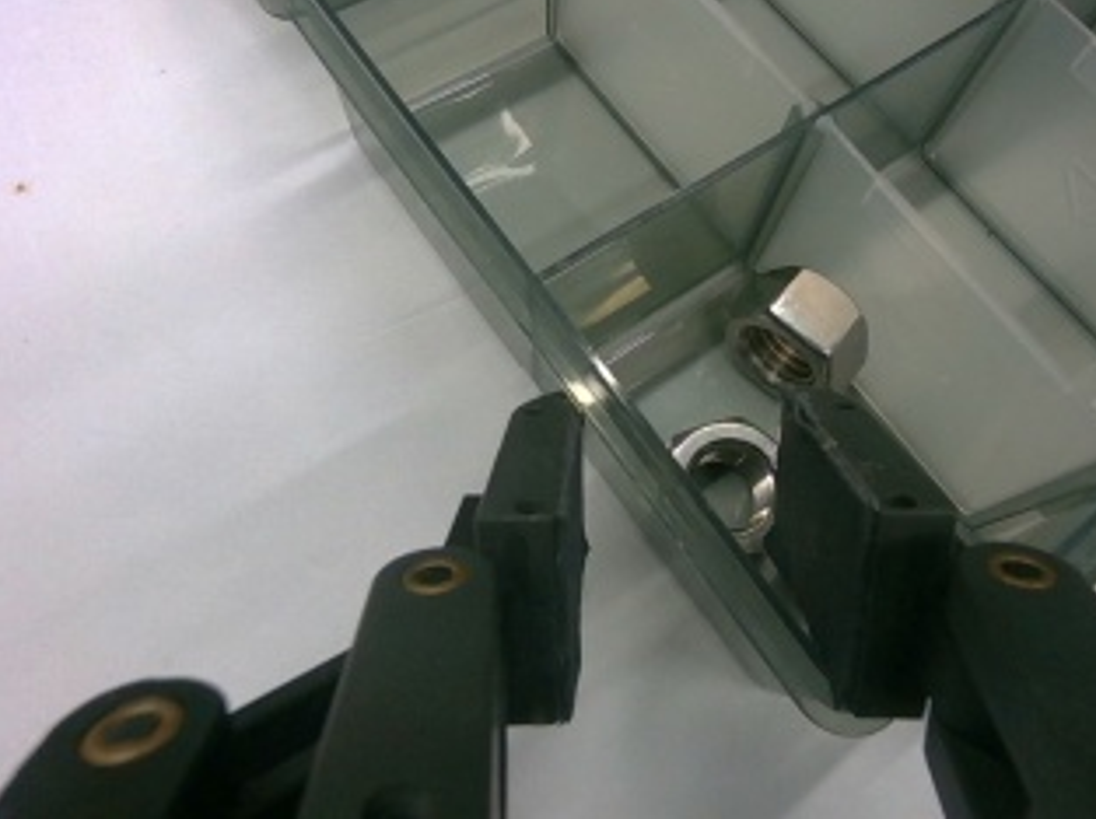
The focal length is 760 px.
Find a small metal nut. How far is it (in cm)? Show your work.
Location: (796, 327)
Edge pixels: (730, 329), (866, 329)
Apparent span = 866 - 730 = 136 px
Actual span: about 2.2 cm
Depth = focal length * actual span / apparent span = 760 * 2.2 / 136 = 12.3 cm
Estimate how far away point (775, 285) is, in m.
0.123
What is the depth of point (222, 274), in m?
0.134
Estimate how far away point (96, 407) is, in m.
0.124
